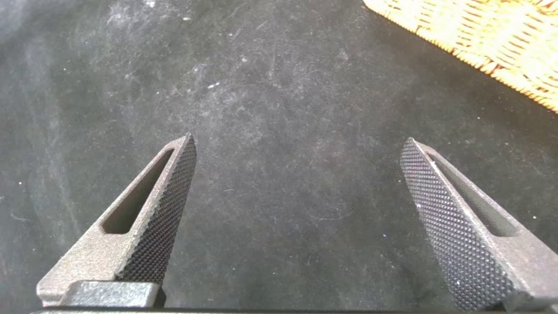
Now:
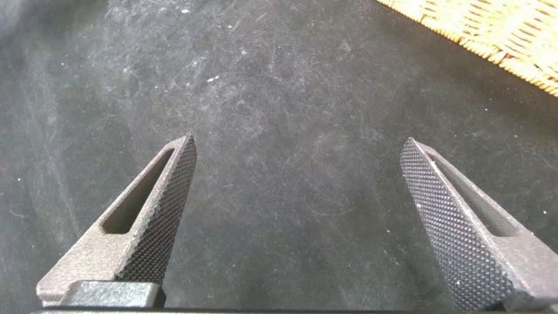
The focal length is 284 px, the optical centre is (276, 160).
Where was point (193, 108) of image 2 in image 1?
[194, 114]
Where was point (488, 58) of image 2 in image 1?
[480, 69]
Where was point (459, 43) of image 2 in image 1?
[452, 53]
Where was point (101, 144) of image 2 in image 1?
[103, 148]
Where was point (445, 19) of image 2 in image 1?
[439, 30]
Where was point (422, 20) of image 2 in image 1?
[417, 31]
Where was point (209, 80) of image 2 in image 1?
[210, 87]
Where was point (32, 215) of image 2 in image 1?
[33, 218]
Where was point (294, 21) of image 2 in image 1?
[293, 30]
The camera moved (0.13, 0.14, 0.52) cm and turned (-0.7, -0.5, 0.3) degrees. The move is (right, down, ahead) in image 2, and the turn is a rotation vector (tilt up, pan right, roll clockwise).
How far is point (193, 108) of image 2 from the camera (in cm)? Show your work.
In image 1: (194, 114)
Lens distortion: small
Corrected for the turn = (194, 114) rotated by (0.7, 0.5, -0.3) degrees = (196, 111)
Parallax in x = 196 - 193 = 3 px, too small to triangulate
Depth by eye ≈ 25.3 cm
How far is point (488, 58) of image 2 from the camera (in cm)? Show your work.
In image 1: (480, 69)
Lens distortion: small
Corrected for the turn = (480, 69) rotated by (0.7, 0.5, -0.3) degrees = (484, 63)
Parallax in y = 63 - 58 = 5 px, too small to triangulate
Depth by eye ≈ 19.2 cm
